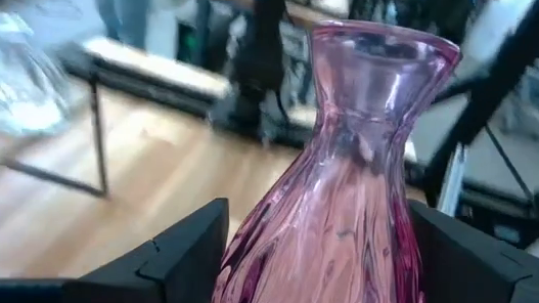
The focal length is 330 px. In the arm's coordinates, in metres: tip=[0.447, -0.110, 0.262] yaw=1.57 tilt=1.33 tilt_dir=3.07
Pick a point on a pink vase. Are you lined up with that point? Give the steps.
Pink vase: pixel (339, 206)
Spot straight below the gripper: (320, 215)
Gap right in the image ~ -0.002 m
Gap up in the image ~ -0.015 m (measured in the arm's xy plane; from this camera angle, the point appears above the landing spot)
Image right, in the arm's axes = (cos(yaw), sin(yaw)) = (cos(1.57), sin(1.57)) = (0.001, 1.000)
Image up, in the arm's axes = (-sin(yaw), cos(yaw)) = (-1.000, 0.001)
Move = gap right * image right + gap up * image up = -0.002 * (0.001, 1.000) + (-0.015) * (-1.000, 0.001) = (0.015, -0.002) m
Goal = tip + move = (0.447, -0.110) + (0.015, -0.002) = (0.462, -0.112) m
Length of the move = sqrt(0.015**2 + (-0.002)**2) = 0.015 m
Lined up (within 0.02 m)? 0.015 < 0.02, so yes
